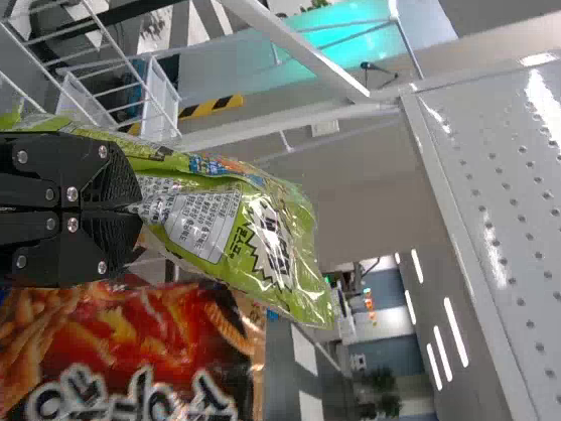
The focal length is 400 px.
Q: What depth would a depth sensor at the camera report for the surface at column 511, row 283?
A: 29.5 cm
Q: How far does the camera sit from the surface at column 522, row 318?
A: 27.9 cm
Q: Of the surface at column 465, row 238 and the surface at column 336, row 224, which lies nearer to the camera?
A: The surface at column 465, row 238
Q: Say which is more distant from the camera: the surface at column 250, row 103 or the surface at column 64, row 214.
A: The surface at column 250, row 103
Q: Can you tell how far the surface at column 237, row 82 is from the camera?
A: 197.4 cm
